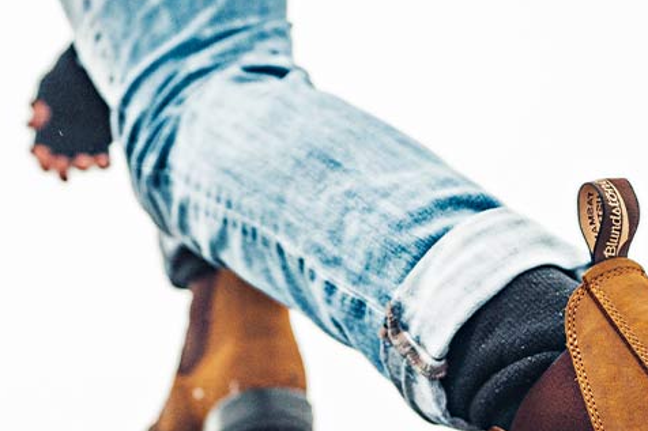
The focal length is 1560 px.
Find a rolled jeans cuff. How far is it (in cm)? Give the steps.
Pixel: (459, 297)
Edge pixels: (394, 384), (522, 215)
Apparent size = √((522 − 394)² + (384 − 215)²) = 212 px
Actual size ≈ 10.7 cm
Distance = focal length × actual size ÷ apparent size = 1560 × 10.7 ÷ 212 = 78.7 cm
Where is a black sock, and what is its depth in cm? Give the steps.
Pixel: (508, 347)
Edge pixels: (460, 418), (560, 268)
Apparent size = √((560 − 460)² + (418 − 268)²) = 180 px
Actual size ≈ 9.2 cm
Distance = focal length × actual size ÷ apparent size = 1560 × 9.2 ÷ 180 = 79.7 cm
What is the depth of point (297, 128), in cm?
84.5
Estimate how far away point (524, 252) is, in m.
0.785
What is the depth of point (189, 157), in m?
0.890
